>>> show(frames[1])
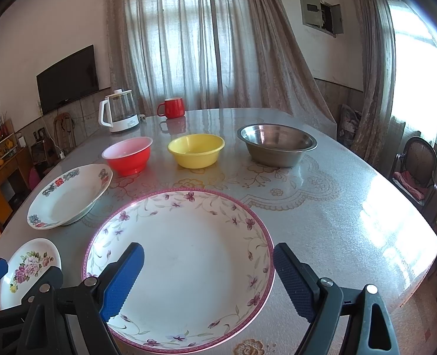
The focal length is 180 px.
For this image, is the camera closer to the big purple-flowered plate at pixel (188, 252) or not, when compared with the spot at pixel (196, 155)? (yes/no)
Yes.
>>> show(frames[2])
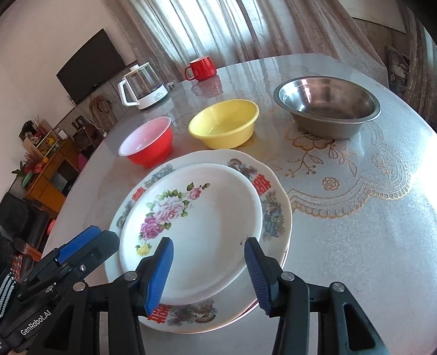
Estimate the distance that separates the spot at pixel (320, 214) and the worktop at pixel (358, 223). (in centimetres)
4.6
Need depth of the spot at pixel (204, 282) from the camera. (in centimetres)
12.9
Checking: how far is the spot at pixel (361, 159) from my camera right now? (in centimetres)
18.4
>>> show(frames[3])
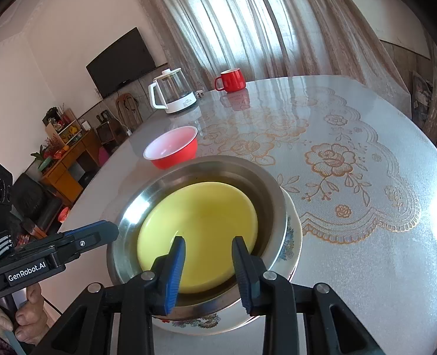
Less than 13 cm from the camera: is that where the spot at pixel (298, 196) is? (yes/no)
No.
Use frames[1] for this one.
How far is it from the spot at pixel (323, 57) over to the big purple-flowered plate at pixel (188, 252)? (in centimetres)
265.9
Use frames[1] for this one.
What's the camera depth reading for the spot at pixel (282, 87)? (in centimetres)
156.4
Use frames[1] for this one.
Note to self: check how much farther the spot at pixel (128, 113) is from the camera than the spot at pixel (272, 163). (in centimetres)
29.8
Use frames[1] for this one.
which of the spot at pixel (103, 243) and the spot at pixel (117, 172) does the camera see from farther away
spot at pixel (117, 172)
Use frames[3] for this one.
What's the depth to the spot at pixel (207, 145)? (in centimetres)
38.0
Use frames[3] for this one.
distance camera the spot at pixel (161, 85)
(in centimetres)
58.7
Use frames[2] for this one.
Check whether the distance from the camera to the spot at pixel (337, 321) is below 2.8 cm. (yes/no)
No.
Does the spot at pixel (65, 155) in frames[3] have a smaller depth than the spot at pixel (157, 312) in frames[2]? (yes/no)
No.
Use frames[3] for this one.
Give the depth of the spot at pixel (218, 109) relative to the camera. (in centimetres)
54.1
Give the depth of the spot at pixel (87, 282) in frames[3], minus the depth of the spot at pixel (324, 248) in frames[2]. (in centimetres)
5.9
